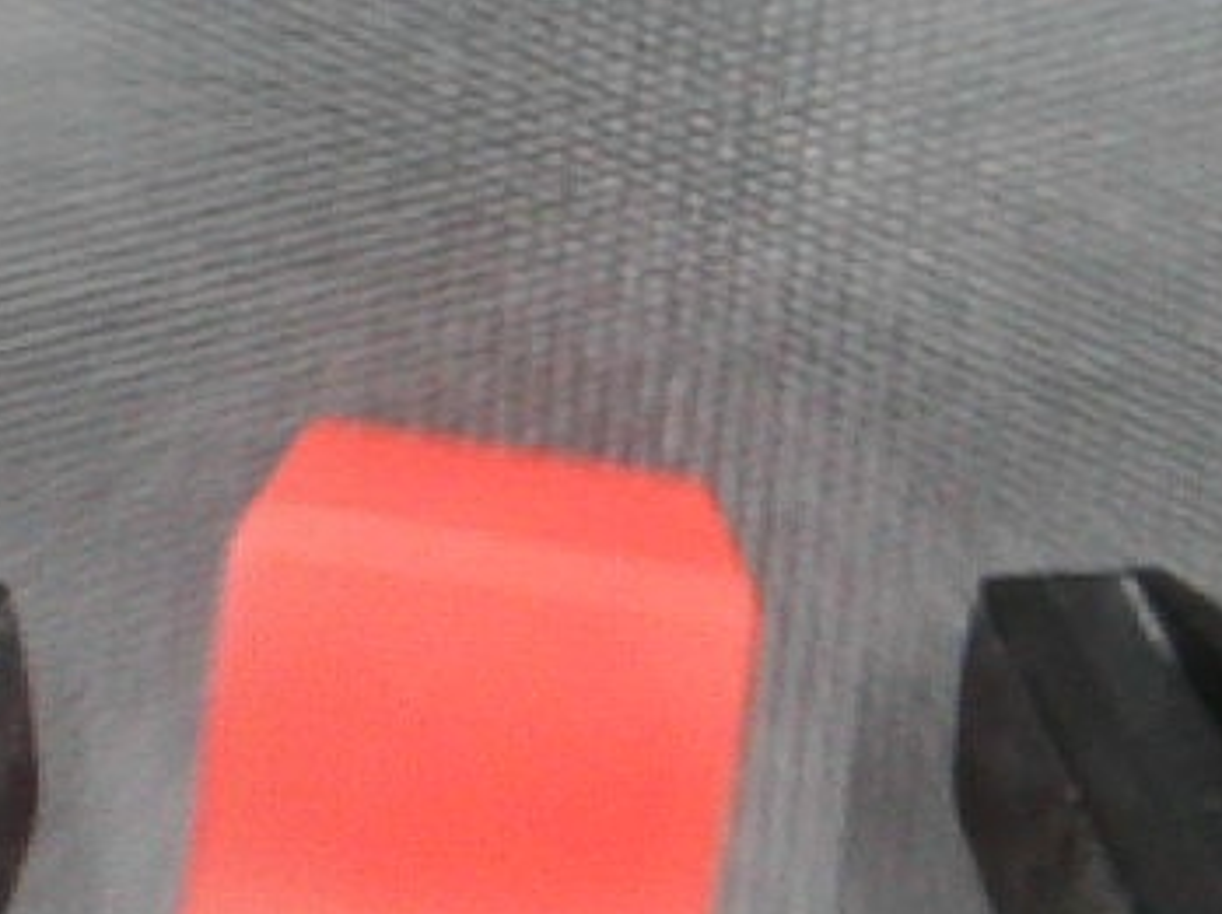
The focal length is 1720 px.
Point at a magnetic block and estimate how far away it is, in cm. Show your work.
Pixel: (488, 653)
Opposite edges: (209, 730), (731, 811)
Apparent size = sqrt((731 - 209)**2 + (811 - 730)**2) = 528 px
Real size ~ 3.2 cm
Distance = focal length * real size / apparent size = 1720 * 3.2 / 528 = 10.4 cm
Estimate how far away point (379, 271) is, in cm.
13.5
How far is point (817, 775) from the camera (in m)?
0.138
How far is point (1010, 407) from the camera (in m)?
0.136
